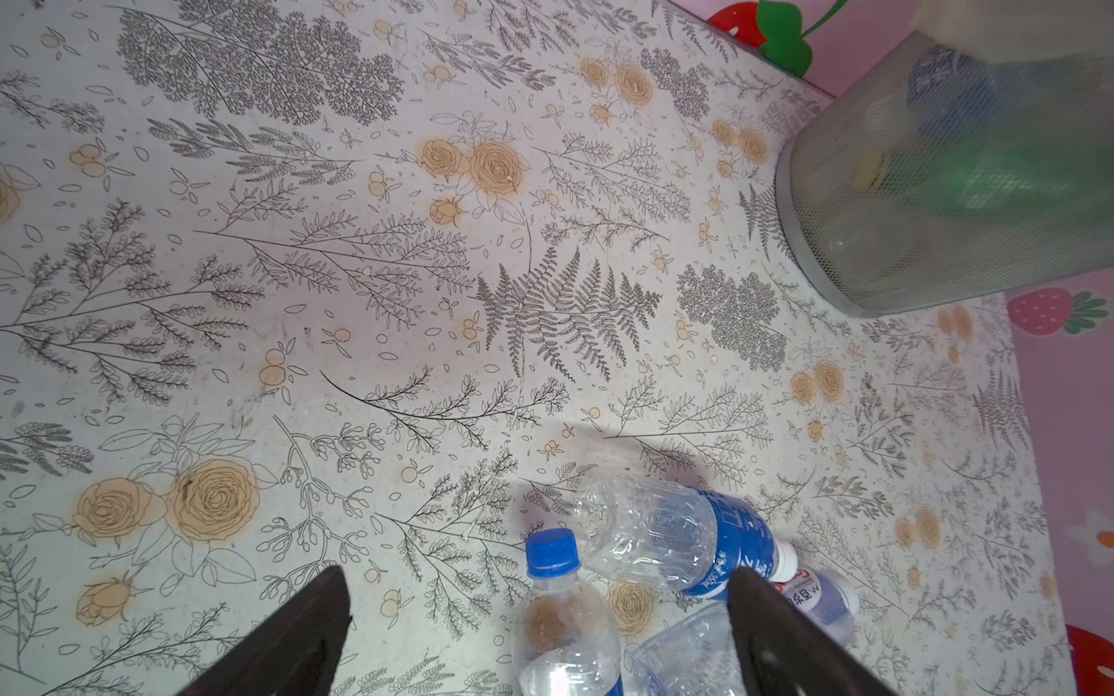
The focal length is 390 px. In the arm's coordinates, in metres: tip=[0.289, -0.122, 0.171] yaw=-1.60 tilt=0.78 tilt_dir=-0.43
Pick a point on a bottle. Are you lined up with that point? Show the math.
Bottle: at (566, 648)
Where the gripper would land if lowered vertically: (450, 508)
Error right in the image ≈ 0.059 m
Error up in the image ≈ -0.065 m
Image right, in the arm's axes = (cos(yaw), sin(yaw)) = (cos(-1.60), sin(-1.60)) = (-0.029, -1.000)
Image up, in the arm's axes = (-sin(yaw), cos(yaw)) = (1.000, -0.029)
Move = error right × image right + error up × image up = 0.059 × (-0.029, -1.000) + (-0.065) × (1.000, -0.029) = (-0.067, -0.057) m
Target = tip + move = (0.289, -0.122) + (-0.067, -0.057) = (0.222, -0.179) m
Length of the move = √((-0.067)² + (-0.057)²) = 0.088 m
Lined up (within 0.02 m)? 0.088 ≥ 0.02, so no
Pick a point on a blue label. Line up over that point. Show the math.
Blue label: at (744, 544)
Where the gripper would land if lowered vertically: (450, 508)
Error right in the image ≈ 0.167 m
Error up in the image ≈ -0.020 m
Image right, in the arm's axes = (cos(yaw), sin(yaw)) = (cos(-1.60), sin(-1.60)) = (-0.029, -1.000)
Image up, in the arm's axes = (-sin(yaw), cos(yaw)) = (1.000, -0.029)
Move = error right × image right + error up × image up = 0.167 × (-0.029, -1.000) + (-0.020) × (1.000, -0.029) = (-0.025, -0.166) m
Target = tip + move = (0.289, -0.122) + (-0.025, -0.166) = (0.264, -0.288) m
Length of the move = √((-0.025)² + (-0.166)²) = 0.168 m
Lined up already (within 0.02 m)? 0.168 ≥ 0.02, so no
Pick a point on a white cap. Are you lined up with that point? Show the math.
White cap: at (787, 554)
Where the gripper would land if lowered vertically: (450, 508)
Error right in the image ≈ 0.222 m
Error up in the image ≈ -0.033 m
Image right, in the arm's axes = (cos(yaw), sin(yaw)) = (cos(-1.60), sin(-1.60)) = (-0.029, -1.000)
Image up, in the arm's axes = (-sin(yaw), cos(yaw)) = (1.000, -0.029)
Move = error right × image right + error up × image up = 0.222 × (-0.029, -1.000) + (-0.033) × (1.000, -0.029) = (-0.039, -0.221) m
Target = tip + move = (0.289, -0.122) + (-0.039, -0.221) = (0.250, -0.343) m
Length of the move = √((-0.039)² + (-0.221)²) = 0.224 m
Lined up (within 0.02 m)? 0.224 ≥ 0.02, so no
